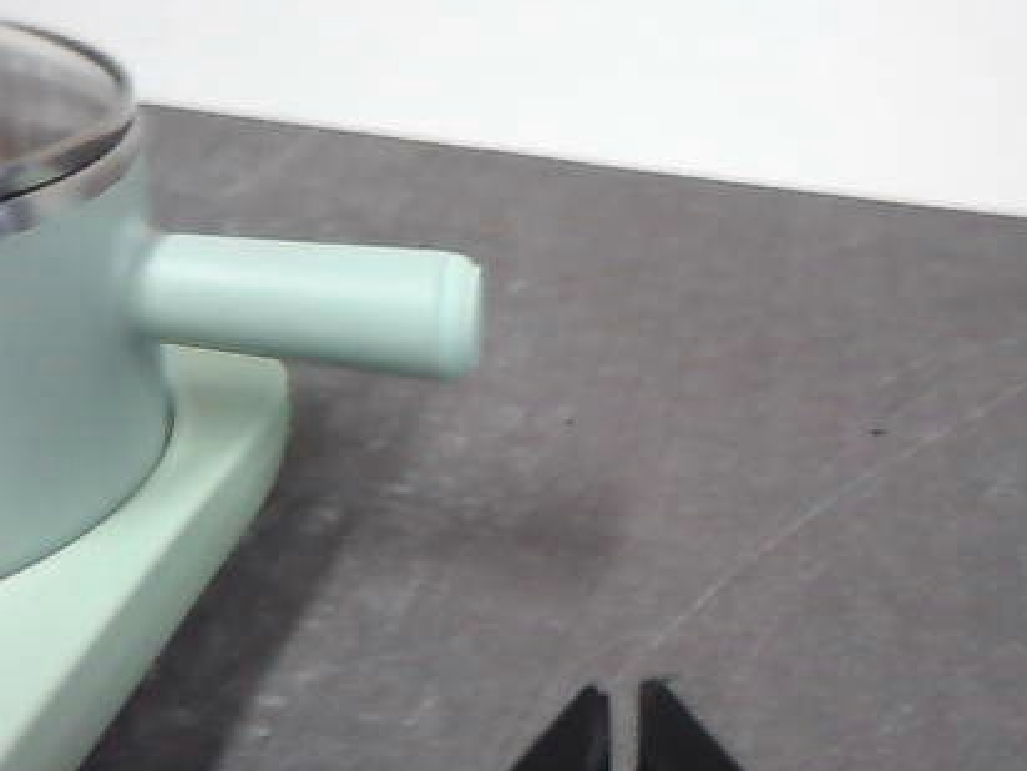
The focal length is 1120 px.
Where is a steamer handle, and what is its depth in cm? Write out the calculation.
Position in the image: (312, 308)
Edges: (134, 287), (484, 318)
Span in the image = √((484 − 134)² + (318 − 287)²) = 351 px
True span ≈ 8.1 cm
Distance = focal length × true span / span in the image = 1120 × 8.1 / 351 = 25.8 cm
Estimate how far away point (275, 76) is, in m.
0.724
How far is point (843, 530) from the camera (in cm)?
40.3
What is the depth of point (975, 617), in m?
0.368
